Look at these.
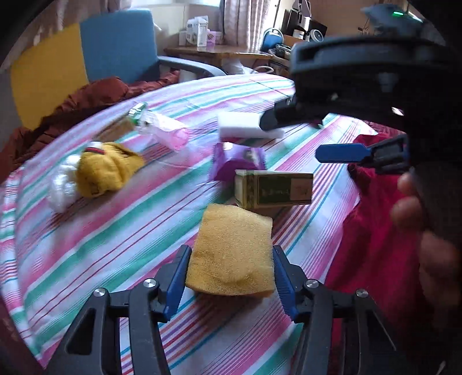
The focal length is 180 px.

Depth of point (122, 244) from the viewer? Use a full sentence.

By my estimate, point (122, 244) is 13.7 cm from the camera.

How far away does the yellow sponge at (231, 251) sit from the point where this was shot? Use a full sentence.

The distance from the camera to the yellow sponge at (231, 251) is 11.2 cm.

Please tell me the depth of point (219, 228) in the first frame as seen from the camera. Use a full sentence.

The camera sees point (219, 228) in the first frame at a depth of 12.3 cm.

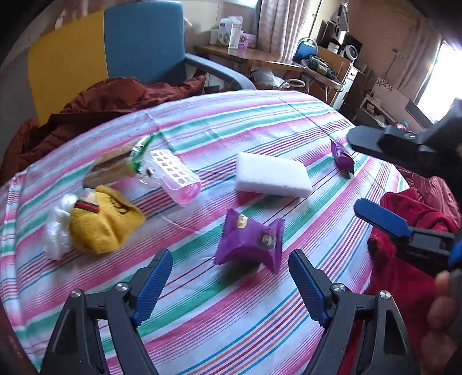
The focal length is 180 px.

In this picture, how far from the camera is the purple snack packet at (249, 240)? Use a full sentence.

The scene depth at the purple snack packet at (249, 240) is 14.7 cm.

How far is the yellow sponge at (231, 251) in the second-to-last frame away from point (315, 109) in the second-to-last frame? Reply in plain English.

Straight-line distance, the yellow sponge at (231, 251) in the second-to-last frame to point (315, 109) in the second-to-last frame: 10.0 cm.

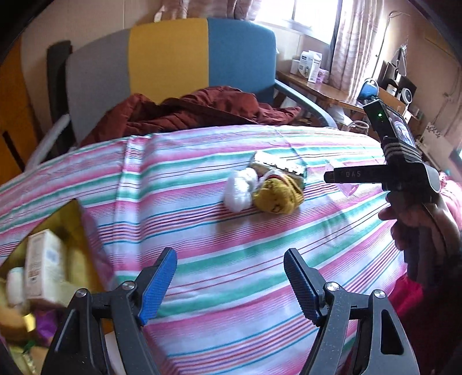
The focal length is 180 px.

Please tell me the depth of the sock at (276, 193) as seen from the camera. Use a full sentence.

The distance between the lens and the sock at (276, 193) is 22.4 cm.

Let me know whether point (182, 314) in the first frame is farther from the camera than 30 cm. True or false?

False.

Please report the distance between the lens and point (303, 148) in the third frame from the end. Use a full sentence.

From where the picture was taken, point (303, 148) in the third frame from the end is about 25.6 cm away.

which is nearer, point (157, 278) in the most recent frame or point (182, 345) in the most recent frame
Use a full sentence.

Comparing point (157, 278) in the most recent frame and point (182, 345) in the most recent frame, the smaller distance from the camera belongs to point (157, 278) in the most recent frame.

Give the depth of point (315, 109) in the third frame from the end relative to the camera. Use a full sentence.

Point (315, 109) in the third frame from the end appears at a camera distance of 8.0 cm.

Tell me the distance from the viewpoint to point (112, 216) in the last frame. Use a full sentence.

Along the camera's viewing axis, point (112, 216) in the last frame is 22.1 cm out.

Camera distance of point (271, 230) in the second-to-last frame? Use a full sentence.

The distance between the lens and point (271, 230) in the second-to-last frame is 15.7 cm.

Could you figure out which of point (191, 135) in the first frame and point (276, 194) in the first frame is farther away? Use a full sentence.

Depth comparison of point (191, 135) in the first frame and point (276, 194) in the first frame: the farther is point (191, 135) in the first frame.

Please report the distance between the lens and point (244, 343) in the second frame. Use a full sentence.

Point (244, 343) in the second frame sits 12.1 cm from the camera.

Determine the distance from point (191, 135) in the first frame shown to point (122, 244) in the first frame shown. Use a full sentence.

The actual distance between point (191, 135) in the first frame shown and point (122, 244) in the first frame shown is close to 17.7 cm.

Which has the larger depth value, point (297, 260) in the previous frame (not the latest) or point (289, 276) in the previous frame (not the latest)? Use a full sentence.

Between point (297, 260) in the previous frame (not the latest) and point (289, 276) in the previous frame (not the latest), the object deeper in the scene is point (289, 276) in the previous frame (not the latest).

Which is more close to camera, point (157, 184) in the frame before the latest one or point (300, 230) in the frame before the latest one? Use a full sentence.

Out of point (157, 184) in the frame before the latest one and point (300, 230) in the frame before the latest one, closest to the camera is point (157, 184) in the frame before the latest one.

